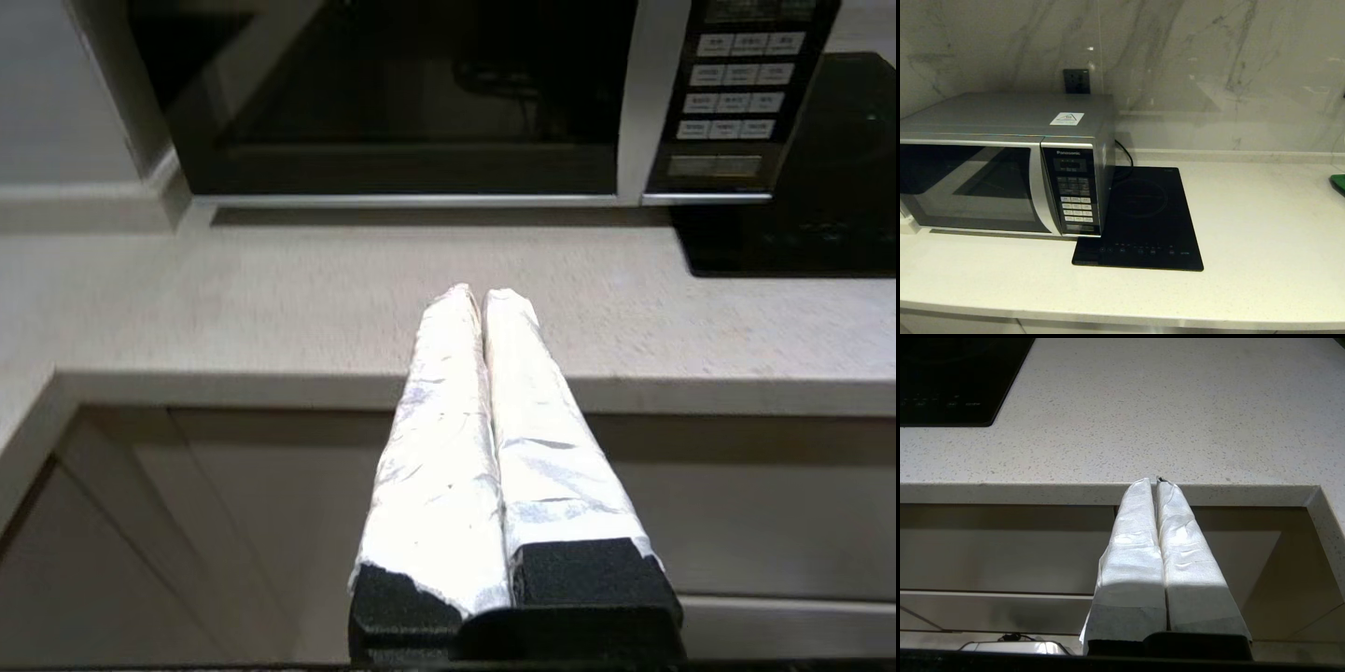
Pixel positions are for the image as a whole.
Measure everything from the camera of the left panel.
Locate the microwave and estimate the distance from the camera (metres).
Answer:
[427,93], 0.465 metres

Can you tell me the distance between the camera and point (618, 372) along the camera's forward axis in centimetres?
41.1

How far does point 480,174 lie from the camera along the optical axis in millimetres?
506

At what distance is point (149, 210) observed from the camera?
1.743 ft

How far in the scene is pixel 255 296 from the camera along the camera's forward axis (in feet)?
1.586

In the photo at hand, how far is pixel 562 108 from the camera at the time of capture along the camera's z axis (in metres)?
0.465

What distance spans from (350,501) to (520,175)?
0.309 metres

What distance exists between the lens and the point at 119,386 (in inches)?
17.17

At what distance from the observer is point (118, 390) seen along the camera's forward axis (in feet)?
1.437

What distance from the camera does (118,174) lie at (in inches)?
20.73

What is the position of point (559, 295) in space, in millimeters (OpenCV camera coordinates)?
(84, -31, 471)

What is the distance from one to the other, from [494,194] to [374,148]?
10.8 cm

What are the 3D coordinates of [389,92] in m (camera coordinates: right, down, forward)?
(-0.046, -0.188, 0.467)

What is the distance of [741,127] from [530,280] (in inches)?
7.49

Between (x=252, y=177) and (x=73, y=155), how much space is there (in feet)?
0.526
